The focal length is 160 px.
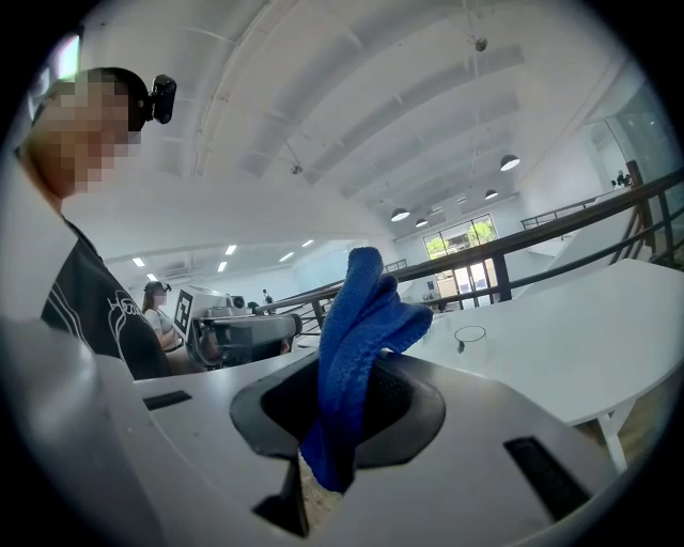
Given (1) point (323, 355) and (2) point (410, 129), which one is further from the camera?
(2) point (410, 129)

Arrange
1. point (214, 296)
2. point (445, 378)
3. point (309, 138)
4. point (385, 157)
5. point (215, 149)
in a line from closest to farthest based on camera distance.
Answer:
point (445, 378) < point (214, 296) < point (215, 149) < point (309, 138) < point (385, 157)

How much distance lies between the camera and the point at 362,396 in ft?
0.263

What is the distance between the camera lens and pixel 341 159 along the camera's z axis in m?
3.461

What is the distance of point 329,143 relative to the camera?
9.737 feet

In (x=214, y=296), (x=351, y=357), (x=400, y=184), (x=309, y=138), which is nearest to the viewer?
(x=351, y=357)

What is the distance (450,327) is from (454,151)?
5333 mm

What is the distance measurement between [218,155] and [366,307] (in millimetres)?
3509

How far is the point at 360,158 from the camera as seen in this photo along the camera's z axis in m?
3.605

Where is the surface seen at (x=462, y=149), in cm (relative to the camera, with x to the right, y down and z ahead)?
(341.9, -345.8, 326.0)

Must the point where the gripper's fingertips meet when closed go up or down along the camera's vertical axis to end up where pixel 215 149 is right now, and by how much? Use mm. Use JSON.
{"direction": "up", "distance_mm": 2069}

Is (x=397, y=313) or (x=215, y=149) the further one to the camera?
(x=215, y=149)

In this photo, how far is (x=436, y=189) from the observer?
4.912 m

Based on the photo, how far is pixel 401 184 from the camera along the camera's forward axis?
15.288 ft

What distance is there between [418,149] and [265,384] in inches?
203.28

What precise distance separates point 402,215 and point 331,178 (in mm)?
2203

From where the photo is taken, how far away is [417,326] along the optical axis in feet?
0.312

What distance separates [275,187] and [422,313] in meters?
4.098

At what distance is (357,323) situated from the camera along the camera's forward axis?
96 millimetres

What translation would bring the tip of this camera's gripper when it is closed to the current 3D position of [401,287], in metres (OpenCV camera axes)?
(2.728, 0.700, 6.919)

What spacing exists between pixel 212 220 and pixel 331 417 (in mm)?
3622

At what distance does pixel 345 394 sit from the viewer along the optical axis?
0.080m

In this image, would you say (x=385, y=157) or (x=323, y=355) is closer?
(x=323, y=355)

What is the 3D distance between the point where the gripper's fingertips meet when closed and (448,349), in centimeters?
55.3

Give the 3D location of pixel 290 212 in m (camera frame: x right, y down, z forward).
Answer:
(-1.247, -1.453, 3.729)

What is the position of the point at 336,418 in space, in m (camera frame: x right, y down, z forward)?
(-0.003, 0.089, 0.077)

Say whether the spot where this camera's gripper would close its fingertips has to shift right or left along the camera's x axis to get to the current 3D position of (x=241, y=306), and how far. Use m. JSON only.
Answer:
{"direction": "left", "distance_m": 0.159}
